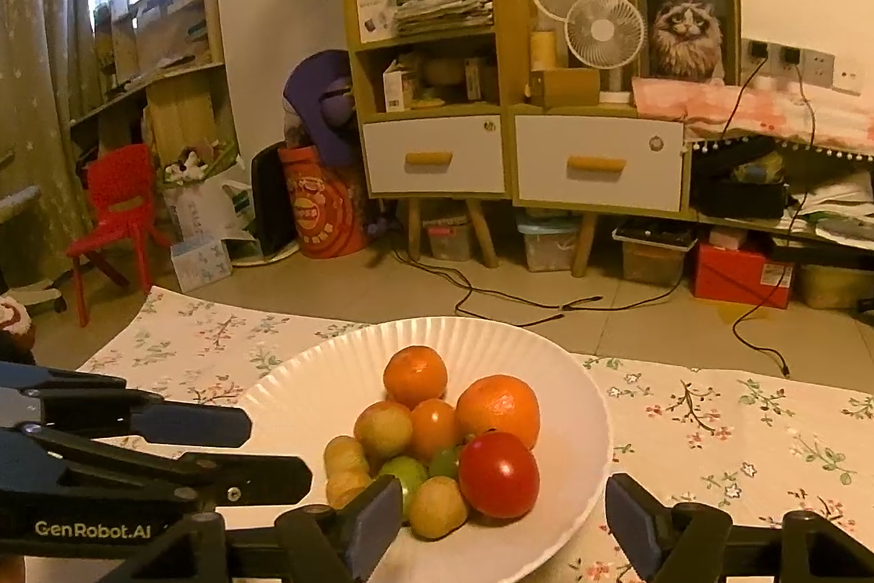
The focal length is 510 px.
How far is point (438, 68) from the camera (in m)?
1.112
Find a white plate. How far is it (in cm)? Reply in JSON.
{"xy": [311, 399], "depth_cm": 29.4}
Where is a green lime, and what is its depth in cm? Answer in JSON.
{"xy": [414, 470], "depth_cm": 23.9}
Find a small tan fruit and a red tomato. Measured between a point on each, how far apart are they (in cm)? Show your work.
Small tan fruit: pixel (437, 510), depth ≈ 21.1 cm
Red tomato: pixel (498, 470), depth ≈ 20.3 cm
Offset across the image ≈ 3.3 cm
Depth offset = 21.1 - 20.3 = 0.8 cm
Distance = √(offset across the image² + depth offset²) = √(3.3² + 0.8²) = 3.4 cm
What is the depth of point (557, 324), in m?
1.042
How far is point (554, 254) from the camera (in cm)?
120.0
